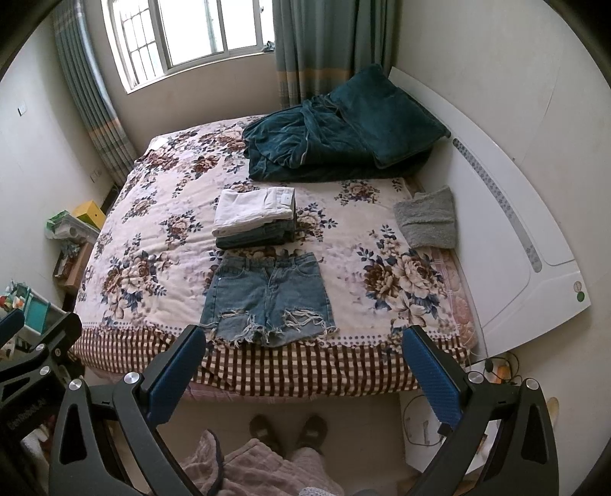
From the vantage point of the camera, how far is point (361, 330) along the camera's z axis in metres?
0.789

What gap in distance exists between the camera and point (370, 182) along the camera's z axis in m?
1.196

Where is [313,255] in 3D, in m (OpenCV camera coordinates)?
(0.038, -0.018, 0.949)

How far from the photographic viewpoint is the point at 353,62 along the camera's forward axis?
138.3 cm

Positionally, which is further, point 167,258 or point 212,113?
point 212,113

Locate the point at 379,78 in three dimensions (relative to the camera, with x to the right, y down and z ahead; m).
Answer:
(0.454, -1.105, 1.062)

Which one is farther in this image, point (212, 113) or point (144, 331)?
point (212, 113)

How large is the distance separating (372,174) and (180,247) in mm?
1055

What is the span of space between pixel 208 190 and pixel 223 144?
491 mm

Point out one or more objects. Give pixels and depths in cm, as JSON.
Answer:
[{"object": "shorts", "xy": [267, 298], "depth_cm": 84.8}]

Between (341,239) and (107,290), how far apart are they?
3.847 feet

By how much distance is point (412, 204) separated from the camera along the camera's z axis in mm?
1013

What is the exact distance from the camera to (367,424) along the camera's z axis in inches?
39.39

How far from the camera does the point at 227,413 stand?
1.036 m

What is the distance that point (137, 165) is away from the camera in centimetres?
144.3

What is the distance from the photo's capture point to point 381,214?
1078 millimetres

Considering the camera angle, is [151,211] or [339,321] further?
[151,211]

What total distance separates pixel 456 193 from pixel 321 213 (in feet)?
2.246
